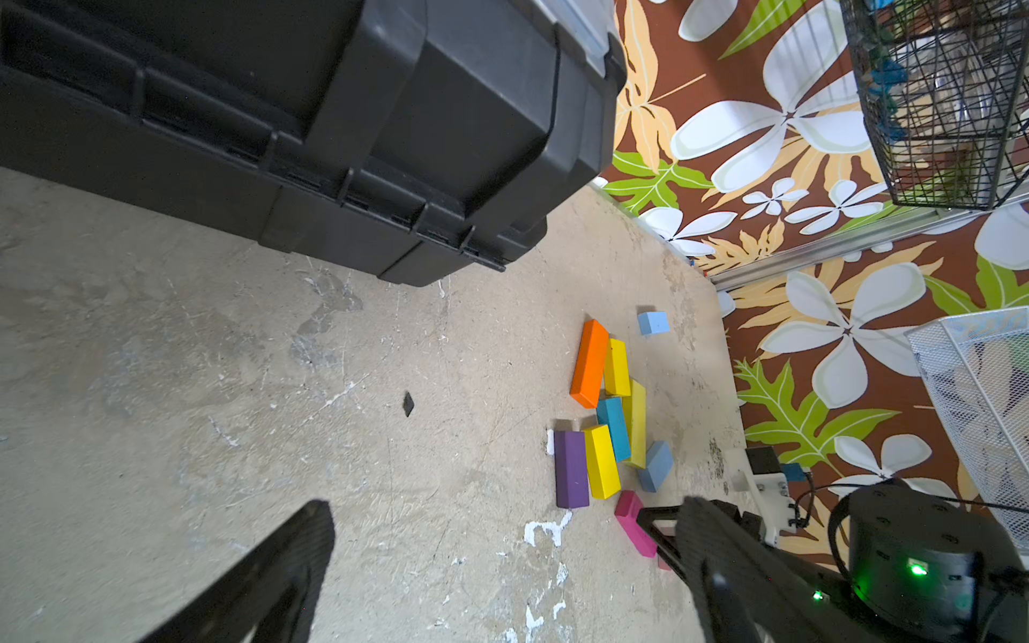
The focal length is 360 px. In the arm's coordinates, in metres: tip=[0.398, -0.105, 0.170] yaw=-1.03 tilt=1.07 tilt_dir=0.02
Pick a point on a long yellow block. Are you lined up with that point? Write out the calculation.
Long yellow block: at (634, 405)
Where the gripper would land if it went straight down: (324, 497)
Gap right in the image ≈ 0.319 m
Gap up in the image ≈ 0.083 m
Image right, in the arm's axes = (cos(yaw), sin(yaw)) = (cos(-1.03), sin(-1.03)) = (0.515, -0.857)
Image up, in the arm's axes = (-sin(yaw), cos(yaw)) = (0.857, 0.515)
Move = gap right × image right + gap up × image up = 0.319 × (0.515, -0.857) + 0.083 × (0.857, 0.515) = (0.235, -0.231) m
Target = tip + move = (0.398, -0.105) + (0.235, -0.231) = (0.633, -0.336) m
Distance to move = √(0.235² + (-0.231)²) = 0.330 m
Lined up (within 0.02 m)? 0.330 ≥ 0.02, so no
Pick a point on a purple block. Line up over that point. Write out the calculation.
Purple block: at (569, 440)
Where the gripper would land if it went straight down: (324, 497)
Gap right in the image ≈ 0.199 m
Gap up in the image ≈ 0.039 m
Image right, in the arm's axes = (cos(yaw), sin(yaw)) = (cos(-1.03), sin(-1.03)) = (0.515, -0.857)
Image up, in the arm's axes = (-sin(yaw), cos(yaw)) = (0.857, 0.515)
Move = gap right × image right + gap up × image up = 0.199 × (0.515, -0.857) + 0.039 × (0.857, 0.515) = (0.136, -0.150) m
Target = tip + move = (0.398, -0.105) + (0.136, -0.150) = (0.534, -0.255) m
Distance to move = √(0.136² + (-0.150)²) = 0.202 m
Lined up before the move (within 0.02 m)? 0.202 ≥ 0.02, so no
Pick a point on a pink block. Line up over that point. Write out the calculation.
Pink block: at (630, 505)
Where the gripper would land if it went straight down: (324, 497)
Gap right in the image ≈ 0.295 m
Gap up in the image ≈ -0.015 m
Image right, in the arm's axes = (cos(yaw), sin(yaw)) = (cos(-1.03), sin(-1.03)) = (0.515, -0.857)
Image up, in the arm's axes = (-sin(yaw), cos(yaw)) = (0.857, 0.515)
Move = gap right × image right + gap up × image up = 0.295 × (0.515, -0.857) + (-0.015) × (0.857, 0.515) = (0.139, -0.261) m
Target = tip + move = (0.398, -0.105) + (0.139, -0.261) = (0.537, -0.366) m
Distance to move = √(0.139² + (-0.261)²) = 0.296 m
Lined up before the move (within 0.02 m)? 0.296 ≥ 0.02, so no
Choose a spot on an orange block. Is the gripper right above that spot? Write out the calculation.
Orange block: at (587, 376)
Where the gripper would land if it went straight down: (324, 497)
Gap right in the image ≈ 0.232 m
Gap up in the image ≈ 0.100 m
Image right, in the arm's axes = (cos(yaw), sin(yaw)) = (cos(-1.03), sin(-1.03)) = (0.515, -0.857)
Image up, in the arm's axes = (-sin(yaw), cos(yaw)) = (0.857, 0.515)
Move = gap right × image right + gap up × image up = 0.232 × (0.515, -0.857) + 0.100 × (0.857, 0.515) = (0.205, -0.147) m
Target = tip + move = (0.398, -0.105) + (0.205, -0.147) = (0.603, -0.252) m
Distance to move = √(0.205² + (-0.147)²) = 0.252 m
Lined up (within 0.02 m)? 0.252 ≥ 0.02, so no
